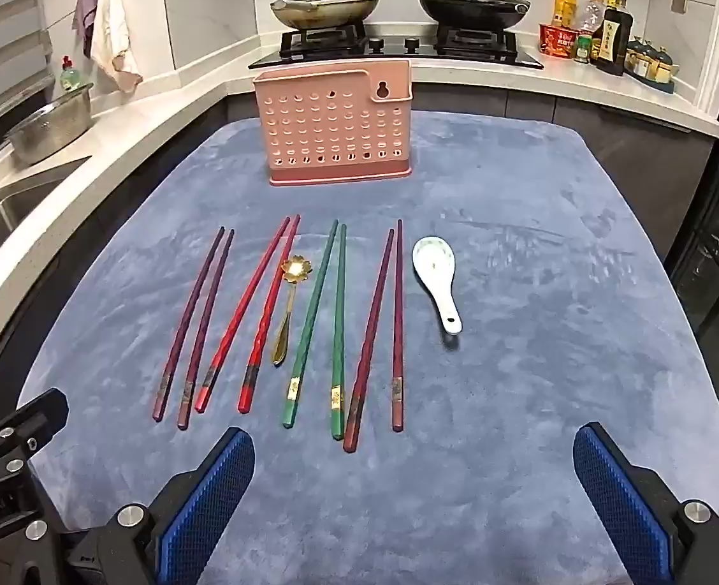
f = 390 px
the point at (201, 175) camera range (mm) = 560
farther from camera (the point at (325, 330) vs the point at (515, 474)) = point at (325, 330)
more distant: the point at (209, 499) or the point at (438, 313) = point at (438, 313)
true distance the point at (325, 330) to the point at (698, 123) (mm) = 1072
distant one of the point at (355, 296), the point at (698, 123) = point at (698, 123)
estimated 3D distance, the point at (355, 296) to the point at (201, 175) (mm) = 372
